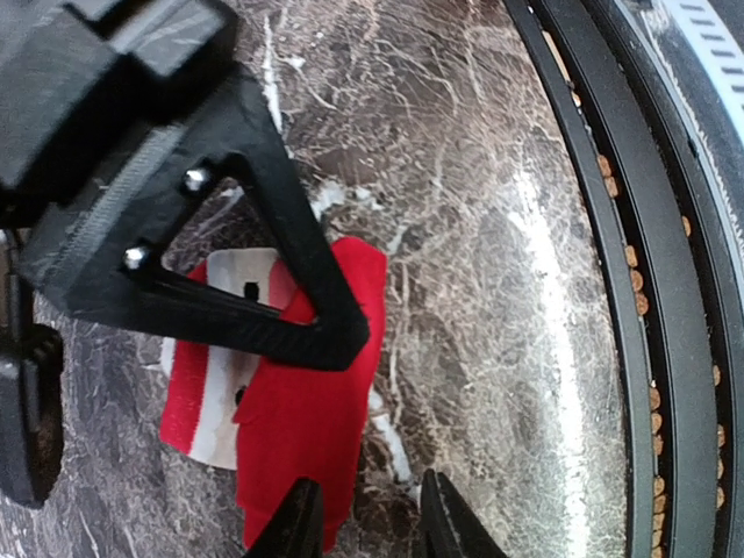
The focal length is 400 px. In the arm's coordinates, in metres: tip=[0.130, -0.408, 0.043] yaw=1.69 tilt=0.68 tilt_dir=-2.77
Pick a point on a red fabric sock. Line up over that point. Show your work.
Red fabric sock: at (300, 417)
Spot straight below the gripper: (389, 465)
Error right in the image ≈ -0.021 m
Error up in the image ≈ 0.019 m
Image right, in the arm's axes = (cos(yaw), sin(yaw)) = (cos(1.69), sin(1.69)) = (-0.119, 0.993)
Image up, in the arm's axes = (-sin(yaw), cos(yaw)) = (-0.993, -0.119)
Move = error right × image right + error up × image up = -0.021 × (-0.119, 0.993) + 0.019 × (-0.993, -0.119) = (-0.016, -0.023) m
Target = tip + move = (0.130, -0.408) + (-0.016, -0.023) = (0.114, -0.431) m
Length of the move = √((-0.016)² + (-0.023)²) = 0.028 m
Lined up already (within 0.02 m)? 0.028 ≥ 0.02, so no
